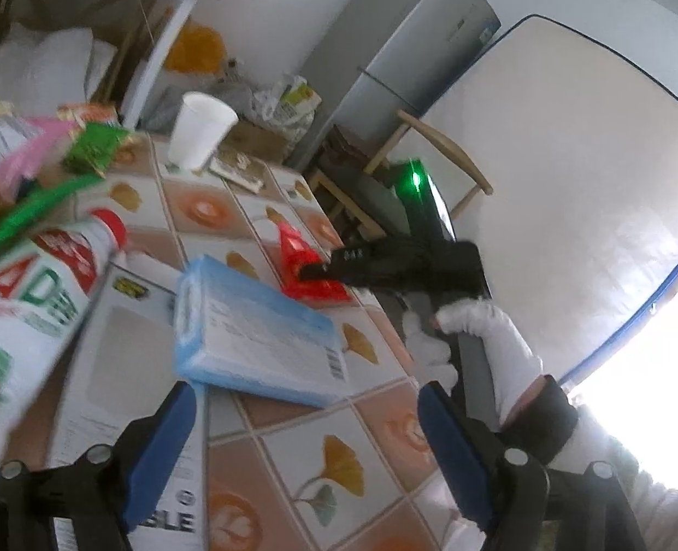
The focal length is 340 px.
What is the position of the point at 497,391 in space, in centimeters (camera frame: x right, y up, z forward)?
(11.3, -7.7, 20.6)

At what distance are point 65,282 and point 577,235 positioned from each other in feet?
4.790

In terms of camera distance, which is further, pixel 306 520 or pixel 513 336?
pixel 513 336

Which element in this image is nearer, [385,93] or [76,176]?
[76,176]

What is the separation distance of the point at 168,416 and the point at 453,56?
82.87 inches

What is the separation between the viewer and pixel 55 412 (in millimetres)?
107

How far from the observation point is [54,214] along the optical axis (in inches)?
8.03

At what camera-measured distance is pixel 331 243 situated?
0.467 metres

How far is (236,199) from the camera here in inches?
15.64

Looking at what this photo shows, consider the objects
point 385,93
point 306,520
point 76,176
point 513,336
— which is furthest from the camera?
point 385,93

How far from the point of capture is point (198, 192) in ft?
1.173

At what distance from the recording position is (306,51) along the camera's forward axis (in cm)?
179.2

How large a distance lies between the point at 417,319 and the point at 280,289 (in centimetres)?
13.9

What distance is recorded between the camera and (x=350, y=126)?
1713 millimetres

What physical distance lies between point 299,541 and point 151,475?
0.463 ft

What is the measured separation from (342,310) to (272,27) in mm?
1997

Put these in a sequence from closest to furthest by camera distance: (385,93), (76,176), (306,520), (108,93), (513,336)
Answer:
(306,520), (513,336), (76,176), (108,93), (385,93)

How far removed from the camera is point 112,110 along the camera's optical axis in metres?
0.324

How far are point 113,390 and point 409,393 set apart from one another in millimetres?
278

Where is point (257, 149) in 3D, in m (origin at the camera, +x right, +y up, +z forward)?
(-0.357, 0.580, 1.426)

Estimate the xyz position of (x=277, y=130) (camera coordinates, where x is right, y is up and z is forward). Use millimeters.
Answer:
(-271, 686, 1456)

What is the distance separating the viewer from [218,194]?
1.255 feet

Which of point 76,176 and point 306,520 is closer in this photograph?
point 306,520
